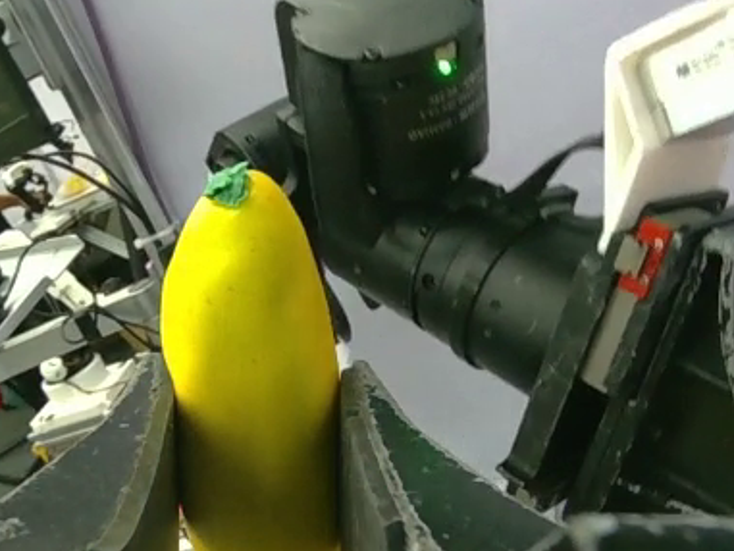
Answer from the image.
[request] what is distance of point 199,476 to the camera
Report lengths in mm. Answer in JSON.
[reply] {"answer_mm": 121}
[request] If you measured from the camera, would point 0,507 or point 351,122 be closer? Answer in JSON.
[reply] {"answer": "point 0,507"}
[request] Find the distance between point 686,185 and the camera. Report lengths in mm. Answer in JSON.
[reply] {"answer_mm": 227}
